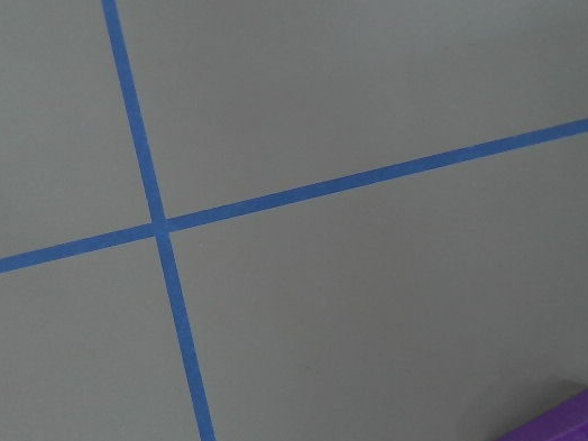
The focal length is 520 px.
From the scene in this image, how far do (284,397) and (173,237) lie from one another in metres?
0.136

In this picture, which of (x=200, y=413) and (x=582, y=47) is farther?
(x=582, y=47)

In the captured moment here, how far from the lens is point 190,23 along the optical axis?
1.251ft

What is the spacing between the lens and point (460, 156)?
1.249ft

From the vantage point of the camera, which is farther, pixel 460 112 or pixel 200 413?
pixel 460 112

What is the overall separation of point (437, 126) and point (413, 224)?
75mm

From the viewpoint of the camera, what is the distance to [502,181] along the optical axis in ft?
1.247

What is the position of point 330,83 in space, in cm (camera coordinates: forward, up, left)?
(38.2, 10.0, -2.7)

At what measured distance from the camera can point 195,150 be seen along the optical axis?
374 millimetres

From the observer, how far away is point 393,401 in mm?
365

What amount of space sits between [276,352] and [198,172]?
0.456ft

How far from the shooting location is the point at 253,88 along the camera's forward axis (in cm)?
37.9

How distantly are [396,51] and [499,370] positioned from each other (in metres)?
0.243

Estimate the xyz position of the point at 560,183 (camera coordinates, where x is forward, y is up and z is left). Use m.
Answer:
(0.381, 0.027, -0.195)

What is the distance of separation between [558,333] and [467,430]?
9.5 centimetres

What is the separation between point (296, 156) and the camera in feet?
1.235

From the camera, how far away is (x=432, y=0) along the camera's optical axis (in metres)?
0.390

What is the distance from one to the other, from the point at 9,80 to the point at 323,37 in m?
0.228

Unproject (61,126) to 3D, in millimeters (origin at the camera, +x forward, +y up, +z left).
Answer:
(372, 67, 166)

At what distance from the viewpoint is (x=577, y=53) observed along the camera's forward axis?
1.279 ft
